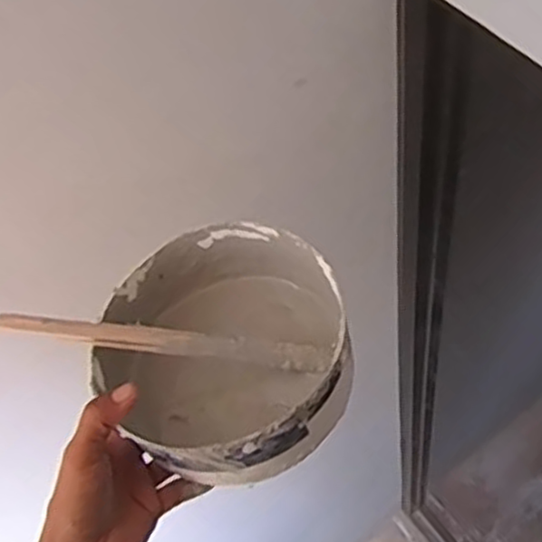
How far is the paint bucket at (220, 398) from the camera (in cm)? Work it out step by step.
Opposite edges: (222, 223), (222, 486)
Actual size ≈ 19.6 cm
Size in the image = 486 − 223 = 263 px
Focal length ≈ 730 px
Depth = focal length × actual size ÷ size in the image = 730 × 19.6 ÷ 263 = 54.4 cm
